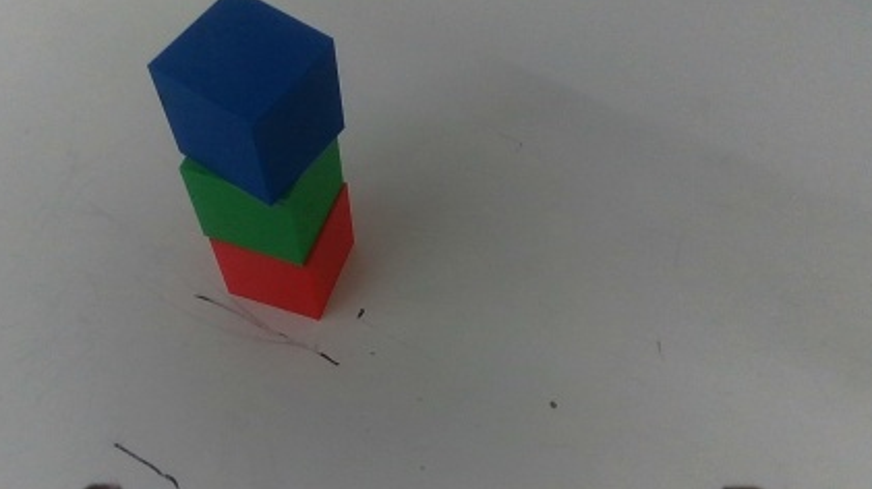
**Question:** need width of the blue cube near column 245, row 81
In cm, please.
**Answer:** 6.8 centimeters.

